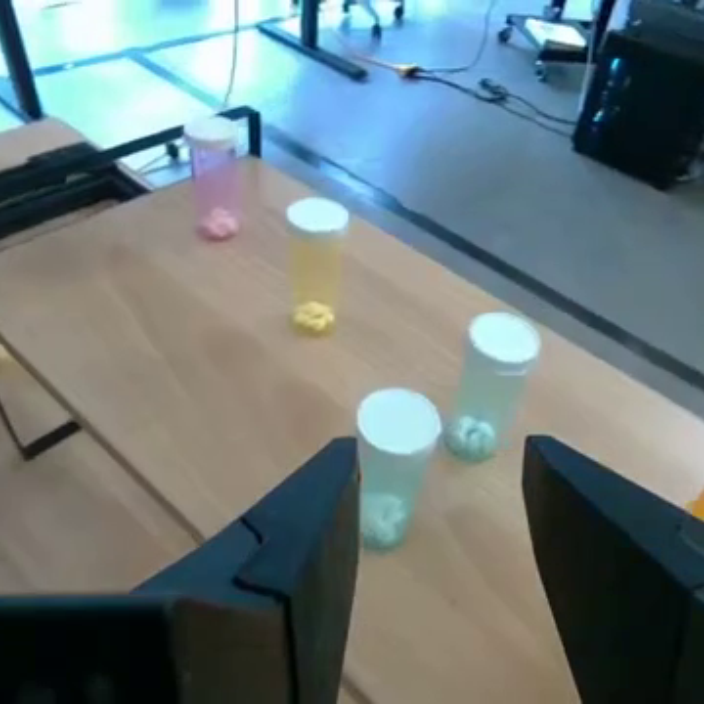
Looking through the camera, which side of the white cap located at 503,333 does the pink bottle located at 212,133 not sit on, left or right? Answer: Right
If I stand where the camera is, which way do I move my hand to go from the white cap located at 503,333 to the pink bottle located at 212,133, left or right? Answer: Left
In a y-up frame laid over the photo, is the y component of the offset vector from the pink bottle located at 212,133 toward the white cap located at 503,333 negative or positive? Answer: Negative
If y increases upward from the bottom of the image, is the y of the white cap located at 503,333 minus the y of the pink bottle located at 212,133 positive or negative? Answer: Negative
